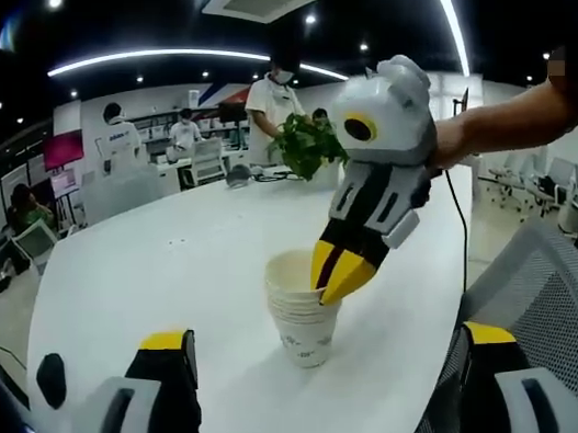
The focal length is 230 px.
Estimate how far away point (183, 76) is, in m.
3.873
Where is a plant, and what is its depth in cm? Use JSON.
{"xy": [308, 145], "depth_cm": 77.0}
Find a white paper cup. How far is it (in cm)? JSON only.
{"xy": [305, 323], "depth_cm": 18.7}
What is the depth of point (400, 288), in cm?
35.0
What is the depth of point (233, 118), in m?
3.781
